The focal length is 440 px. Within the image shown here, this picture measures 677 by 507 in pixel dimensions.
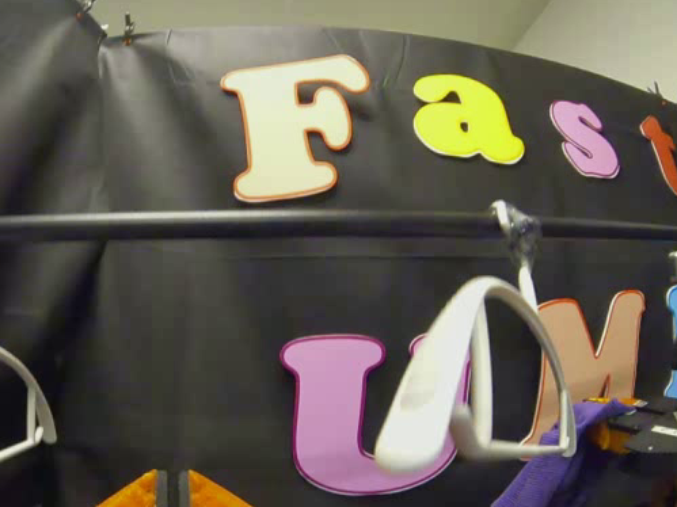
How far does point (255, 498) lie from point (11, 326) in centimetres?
39.3

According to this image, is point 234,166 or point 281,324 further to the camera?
point 234,166

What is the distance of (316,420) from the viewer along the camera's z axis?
0.530 meters

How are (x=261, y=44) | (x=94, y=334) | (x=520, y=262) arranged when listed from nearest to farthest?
(x=520, y=262)
(x=94, y=334)
(x=261, y=44)

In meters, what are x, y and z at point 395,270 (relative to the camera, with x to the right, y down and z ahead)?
(0.083, 0.026, 0.623)

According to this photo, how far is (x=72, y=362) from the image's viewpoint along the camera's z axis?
47.8cm

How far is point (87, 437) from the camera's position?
44.8 cm

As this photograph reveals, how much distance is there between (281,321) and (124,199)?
32.5 cm

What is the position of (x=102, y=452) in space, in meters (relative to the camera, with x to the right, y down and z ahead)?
(-0.284, 0.301, 0.447)

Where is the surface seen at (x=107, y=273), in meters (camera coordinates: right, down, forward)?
(-0.312, 0.030, 0.530)

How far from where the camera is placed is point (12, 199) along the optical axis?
38.2cm

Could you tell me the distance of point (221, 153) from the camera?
26.29 inches

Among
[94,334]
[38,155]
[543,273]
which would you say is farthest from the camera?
[543,273]

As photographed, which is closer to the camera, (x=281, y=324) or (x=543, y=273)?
(x=281, y=324)

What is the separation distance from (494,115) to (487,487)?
708 mm

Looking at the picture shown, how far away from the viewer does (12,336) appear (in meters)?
0.354

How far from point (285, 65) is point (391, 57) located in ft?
0.750

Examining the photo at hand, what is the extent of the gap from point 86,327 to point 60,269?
0.109m

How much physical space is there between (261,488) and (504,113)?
2.727ft

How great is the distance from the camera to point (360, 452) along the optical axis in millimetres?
526

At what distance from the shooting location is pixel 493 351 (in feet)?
1.991

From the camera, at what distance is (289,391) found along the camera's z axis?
0.541 meters

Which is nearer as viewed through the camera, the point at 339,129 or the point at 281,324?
the point at 281,324
